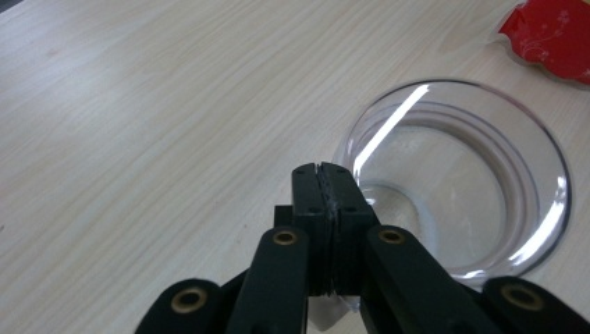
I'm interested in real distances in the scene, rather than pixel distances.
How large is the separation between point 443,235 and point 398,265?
15.7cm

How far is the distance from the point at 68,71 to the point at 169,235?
0.594 ft

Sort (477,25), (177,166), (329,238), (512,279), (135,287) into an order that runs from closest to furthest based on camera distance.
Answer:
(512,279) → (329,238) → (135,287) → (177,166) → (477,25)

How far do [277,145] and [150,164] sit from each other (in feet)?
0.311

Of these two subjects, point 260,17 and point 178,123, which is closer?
point 178,123

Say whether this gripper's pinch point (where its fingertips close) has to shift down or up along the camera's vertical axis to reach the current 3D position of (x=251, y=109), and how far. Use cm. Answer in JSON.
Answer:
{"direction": "up", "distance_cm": 5.4}

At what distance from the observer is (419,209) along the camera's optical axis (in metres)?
0.206

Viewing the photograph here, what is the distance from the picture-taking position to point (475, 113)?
0.229 metres

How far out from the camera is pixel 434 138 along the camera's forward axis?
0.227 meters

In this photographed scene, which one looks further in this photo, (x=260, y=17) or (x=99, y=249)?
(x=260, y=17)

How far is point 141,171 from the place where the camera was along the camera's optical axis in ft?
0.723

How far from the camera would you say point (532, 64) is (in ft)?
0.834

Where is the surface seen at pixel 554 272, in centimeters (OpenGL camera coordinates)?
(16.3, -6.6, -18.8)

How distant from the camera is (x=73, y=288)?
0.615ft

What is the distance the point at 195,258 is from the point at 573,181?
26.6 cm

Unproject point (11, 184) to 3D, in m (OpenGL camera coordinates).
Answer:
(-0.204, -0.012, -0.216)

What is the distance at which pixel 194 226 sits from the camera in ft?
0.671

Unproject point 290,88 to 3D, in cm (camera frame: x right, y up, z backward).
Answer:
(-0.4, 6.5, -24.9)

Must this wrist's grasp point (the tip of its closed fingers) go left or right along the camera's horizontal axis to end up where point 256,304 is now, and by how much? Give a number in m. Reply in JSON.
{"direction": "left", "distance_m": 0.016}

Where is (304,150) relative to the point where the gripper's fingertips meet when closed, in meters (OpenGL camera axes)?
(-0.003, 0.020, -0.113)

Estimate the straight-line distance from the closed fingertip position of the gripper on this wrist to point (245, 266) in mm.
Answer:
107

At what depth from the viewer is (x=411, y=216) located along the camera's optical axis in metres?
0.205

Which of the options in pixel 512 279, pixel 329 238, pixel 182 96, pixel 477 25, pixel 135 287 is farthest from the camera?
pixel 477 25

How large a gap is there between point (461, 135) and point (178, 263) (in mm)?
220

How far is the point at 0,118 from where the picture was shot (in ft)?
0.787

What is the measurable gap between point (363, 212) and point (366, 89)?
18.5 cm

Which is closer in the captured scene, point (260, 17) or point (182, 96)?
point (182, 96)
